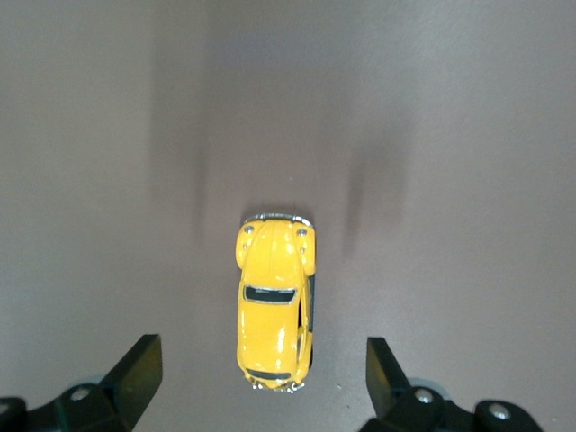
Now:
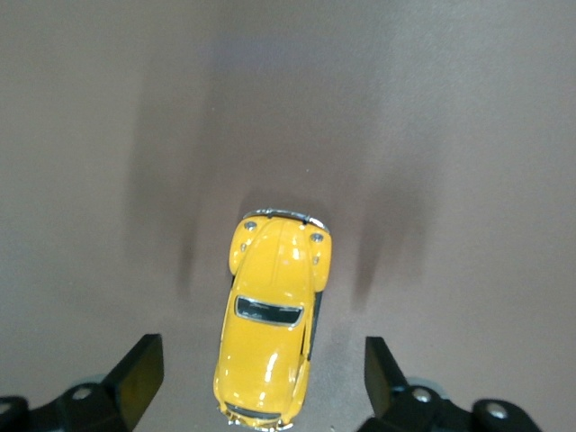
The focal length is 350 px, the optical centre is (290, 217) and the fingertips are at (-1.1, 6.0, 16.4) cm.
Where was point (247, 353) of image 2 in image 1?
[258, 329]
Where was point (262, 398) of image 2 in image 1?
[278, 364]
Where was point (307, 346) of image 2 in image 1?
[305, 319]
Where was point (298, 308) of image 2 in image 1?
[292, 289]
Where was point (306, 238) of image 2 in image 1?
[294, 234]
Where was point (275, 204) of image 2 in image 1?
[268, 209]
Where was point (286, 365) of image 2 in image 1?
[288, 335]
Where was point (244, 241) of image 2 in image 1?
[245, 242]
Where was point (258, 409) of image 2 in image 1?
[272, 371]
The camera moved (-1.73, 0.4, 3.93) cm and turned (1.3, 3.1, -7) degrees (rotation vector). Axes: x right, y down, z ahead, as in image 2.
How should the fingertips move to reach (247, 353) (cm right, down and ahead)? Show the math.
Same point in image 1: (258, 329)
Lens distortion: small
Without the rotation = (258, 329) rotated by (-1.3, -3.1, 7) degrees = (224, 333)
Parallax in x = 224 - 247 = -23 px
Pixels from centre = 224 - 290 = -66 px
Depth = (focal length * move right - pixels from centre * move ahead) / parallax = (350 * (-1.73) - (-66) * 3.93) / (-23) = (-605.5 - (-259.38)) / (-23) = -346.12 / (-23) = 15.0 cm
Right of the camera = (x - centre x) * depth / focal length = (247 - 290) * 15.0 / 350 = -1.8 cm
Down from the camera = (y - centre y) * depth / focal length = (353 - 217) * 15.0 / 350 = 5.8 cm
Offset = (right, down, depth) - fingertips = (-1.8, 5.8, 15.0) - (-1.1, 6.0, 16.4) = (-0.7, -0.2, -1.4) cm
Between the fingers? yes
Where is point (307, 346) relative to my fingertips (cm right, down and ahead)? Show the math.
Same point in image 1: (305, 319)
Lens distortion: small
Without the rotation = (305, 319) rotated by (-1.3, -3.1, 7) degrees = (273, 328)
Parallax in x = 273 - 307 = -34 px
Pixels from centre = 273 - 290 = -17 px
Depth = (focal length * move right - pixels from centre * move ahead) / parallax = (350 * (-1.73) - (-17) * 3.93) / (-34) = (-605.5 - (-66.81)) / (-34) = -538.69 / (-34) = 15.8 cm
Right of the camera = (x - centre x) * depth / focal length = (307 - 290) * 15.8 / 350 = 0.8 cm
Down from the camera = (y - centre y) * depth / focal length = (346 - 217) * 15.8 / 350 = 5.8 cm
Offset = (right, down, depth) - fingertips = (0.8, 5.8, 15.8) - (-1.1, 6.0, 16.4) = (1.9, -0.2, -0.6) cm
Between the fingers? yes
